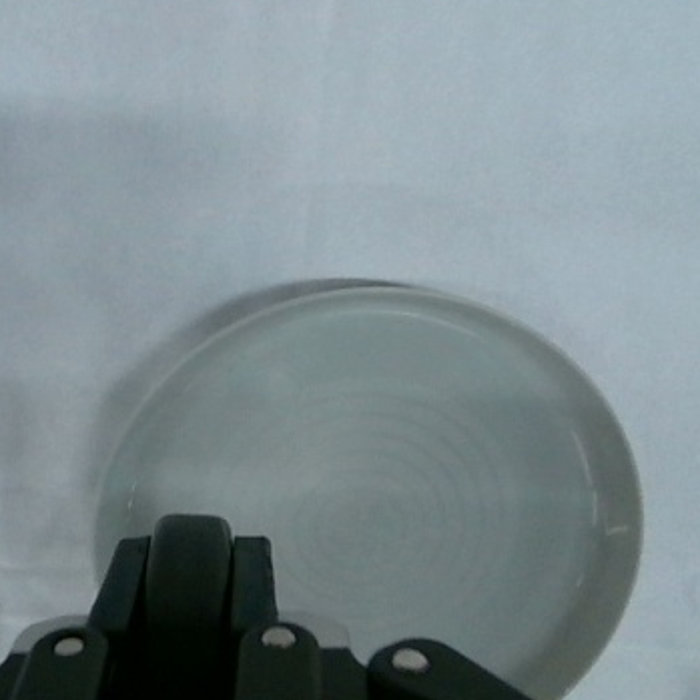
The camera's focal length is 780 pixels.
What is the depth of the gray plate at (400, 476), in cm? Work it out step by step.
Physical size ≈ 19.0 cm
Opposite edges: (120, 384), (641, 552)
Size in the image = sqrt((641 - 120)^2 + (552 - 384)^2) = 547 px
Depth = focal length * physical size / size in the image = 780 * 19.0 / 547 = 27.1 cm
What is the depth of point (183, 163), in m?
0.247
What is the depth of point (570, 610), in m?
0.277
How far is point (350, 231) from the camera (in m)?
0.251
